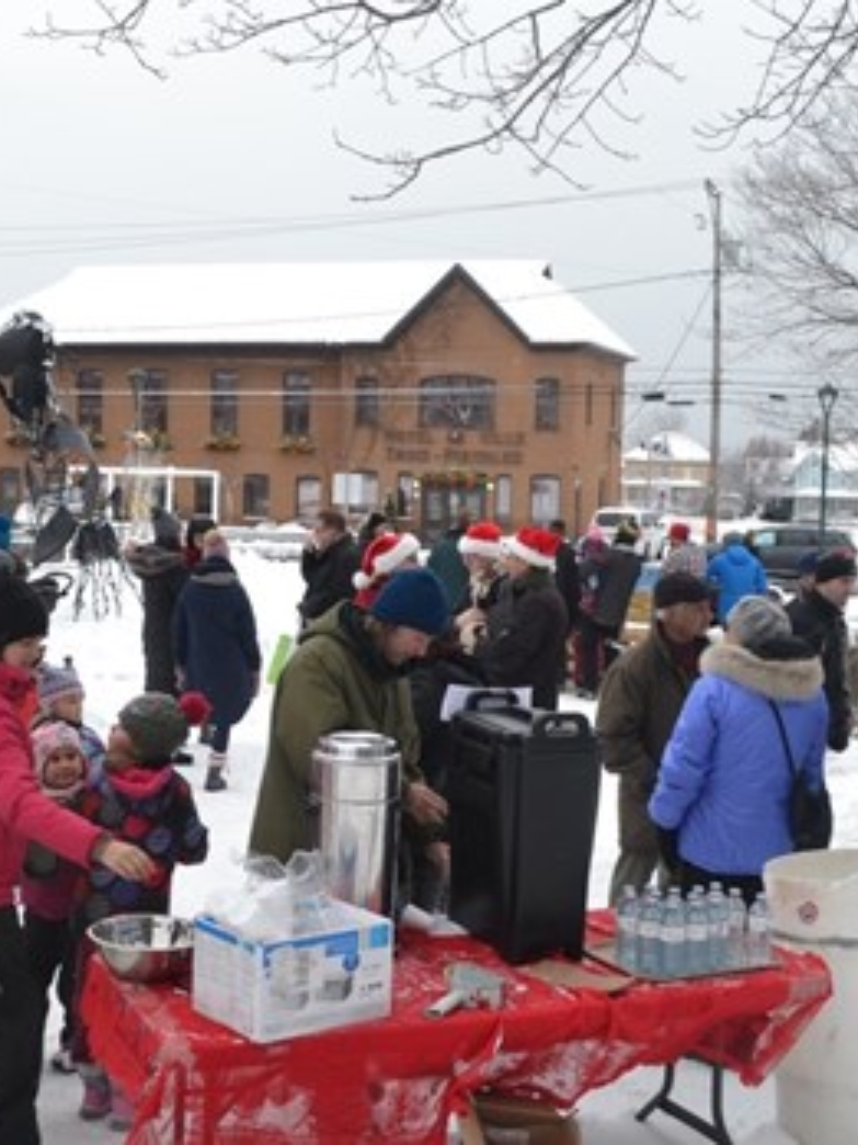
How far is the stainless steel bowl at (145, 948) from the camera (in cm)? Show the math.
Opposite edges: (86, 936), (192, 936)
Real span ≈ 27.5 cm
Span in the image = 192 - 86 = 106 px
Focal length ≈ 1550 px
Distance = focal length · real span / span in the image = 1550 · 27.5 / 106 = 402.1 cm
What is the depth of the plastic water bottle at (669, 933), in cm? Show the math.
Opposite edges: (673, 888), (668, 978)
Real span ≈ 24.4 cm
Span in the image = √((673 - 668)² + (978 - 888)²) = 90 px
Distance = focal length · real span / span in the image = 1550 · 24.4 / 90 = 420.2 cm
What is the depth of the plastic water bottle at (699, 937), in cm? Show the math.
Opposite edges: (697, 887), (697, 975)
Real span ≈ 24.4 cm
Span in the image = 975 - 887 = 88 px
Distance = focal length · real span / span in the image = 1550 · 24.4 / 88 = 429.8 cm
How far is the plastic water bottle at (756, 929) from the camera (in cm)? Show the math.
Opposite edges: (758, 898), (758, 968)
Real span ≈ 20.1 cm
Span in the image = 968 - 898 = 70 px
Distance = focal length · real span / span in the image = 1550 · 20.1 / 70 = 445.1 cm
